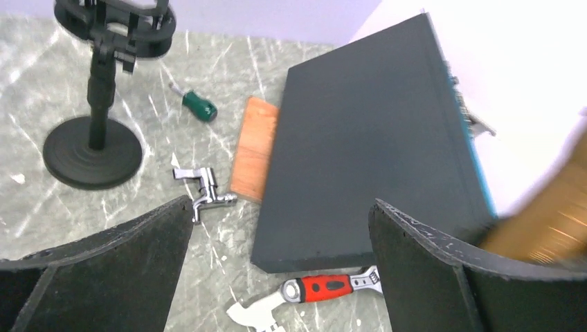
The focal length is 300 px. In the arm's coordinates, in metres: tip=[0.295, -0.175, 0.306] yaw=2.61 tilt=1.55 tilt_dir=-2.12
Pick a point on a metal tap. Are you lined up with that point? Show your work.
Metal tap: pixel (210, 200)
Spot straight below the gripper: (163, 311)
Offset right in the image: about 0.023 m
Offset up in the image: about 0.147 m
Image right, in the arm's axes = (cos(yaw), sin(yaw)) = (cos(2.61), sin(2.61)) = (-0.862, 0.507)
Image up, in the arm's axes = (-sin(yaw), cos(yaw)) = (-0.507, -0.862)
Move = offset right * image right + offset up * image up = 0.023 * (-0.862, 0.507) + 0.147 * (-0.507, -0.862) = (-0.094, -0.115) m
Target = tip + move = (0.295, -0.175) + (-0.094, -0.115) = (0.201, -0.290) m
Length of the move = sqrt((-0.094)^2 + (-0.115)^2) = 0.149 m
Lined up (within 0.02 m)? 0.149 >= 0.02, so no
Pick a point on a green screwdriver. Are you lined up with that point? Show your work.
Green screwdriver: pixel (201, 106)
Spot straight below the gripper: (163, 311)
Offset right in the image: about -0.028 m, ignoring height (the point only appears right of the landing spot because of the viewpoint)
Offset up in the image: about 0.302 m
Image right, in the arm's axes = (cos(yaw), sin(yaw)) = (cos(2.61), sin(2.61)) = (-0.862, 0.507)
Image up, in the arm's axes = (-sin(yaw), cos(yaw)) = (-0.507, -0.862)
Move = offset right * image right + offset up * image up = -0.028 * (-0.862, 0.507) + 0.302 * (-0.507, -0.862) = (-0.129, -0.275) m
Target = tip + move = (0.295, -0.175) + (-0.129, -0.275) = (0.166, -0.450) m
Length of the move = sqrt((-0.129)^2 + (-0.275)^2) = 0.304 m
Lined up (within 0.02 m)? 0.304 >= 0.02, so no
